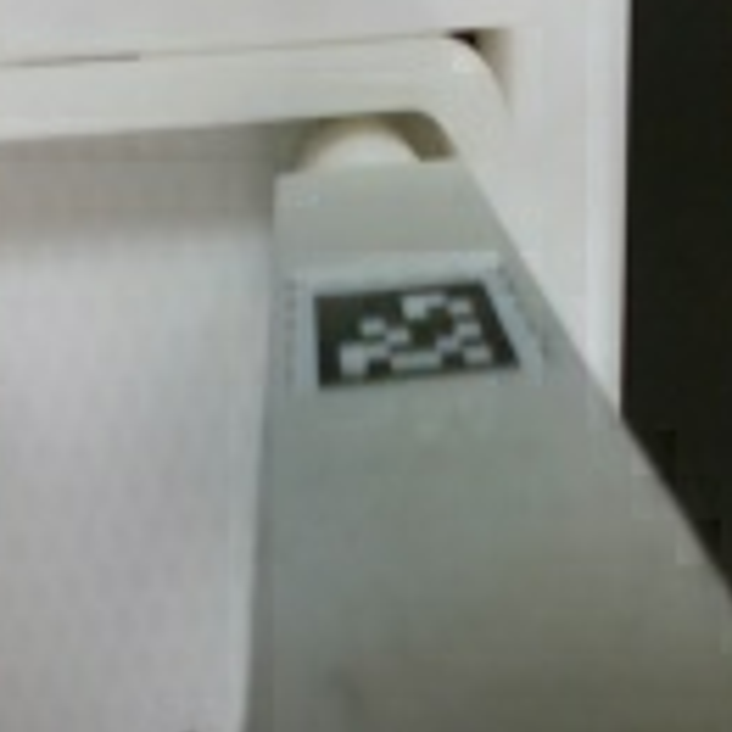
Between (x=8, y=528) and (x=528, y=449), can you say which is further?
(x=8, y=528)

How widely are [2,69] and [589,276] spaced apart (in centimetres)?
10.1

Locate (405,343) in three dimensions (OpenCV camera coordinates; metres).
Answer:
(0.004, -0.001, 0.088)

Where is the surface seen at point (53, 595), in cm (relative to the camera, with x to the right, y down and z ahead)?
(-6.5, 2.7, 18.4)

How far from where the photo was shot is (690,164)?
0.186 meters

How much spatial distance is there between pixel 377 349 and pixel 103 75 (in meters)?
0.076

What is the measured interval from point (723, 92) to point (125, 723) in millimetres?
147

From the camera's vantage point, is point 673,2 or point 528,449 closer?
point 528,449

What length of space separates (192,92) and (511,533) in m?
0.094

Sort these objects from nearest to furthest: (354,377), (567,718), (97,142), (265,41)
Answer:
(567,718)
(354,377)
(265,41)
(97,142)

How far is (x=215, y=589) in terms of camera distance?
7.38 inches

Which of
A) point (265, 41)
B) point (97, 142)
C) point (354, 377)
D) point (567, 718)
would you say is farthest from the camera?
point (97, 142)

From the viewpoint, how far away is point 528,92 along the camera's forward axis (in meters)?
0.151

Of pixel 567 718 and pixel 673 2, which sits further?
pixel 673 2

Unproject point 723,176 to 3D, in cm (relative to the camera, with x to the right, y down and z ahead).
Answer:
(7.6, -2.3, 18.7)

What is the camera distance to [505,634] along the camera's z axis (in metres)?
0.061

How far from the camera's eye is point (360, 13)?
14.6 centimetres

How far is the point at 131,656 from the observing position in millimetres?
188

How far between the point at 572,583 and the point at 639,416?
137 millimetres

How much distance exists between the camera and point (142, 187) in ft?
0.569

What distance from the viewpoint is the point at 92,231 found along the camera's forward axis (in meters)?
0.174

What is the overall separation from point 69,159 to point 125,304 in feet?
0.062

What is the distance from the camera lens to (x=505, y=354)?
8.6 cm
